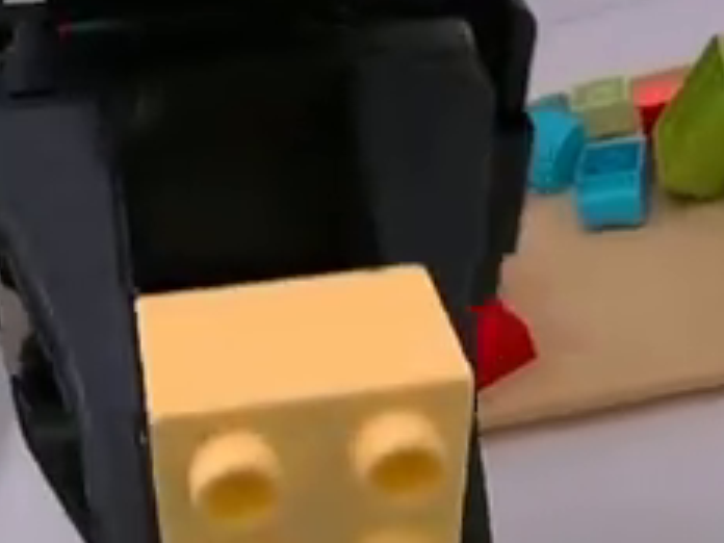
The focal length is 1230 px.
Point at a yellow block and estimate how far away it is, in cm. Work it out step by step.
Position in the image: (301, 479)
Edges: (154, 474), (473, 436)
Span in pixels = sqrt((473 - 154)**2 + (474 - 436)**2) = 321 px
Real span ~ 3.1 cm
Depth = focal length * real span / span in pixels = 1230 * 3.1 / 321 = 11.9 cm
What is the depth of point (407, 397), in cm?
11.8
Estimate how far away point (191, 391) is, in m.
0.118
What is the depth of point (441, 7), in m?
0.198
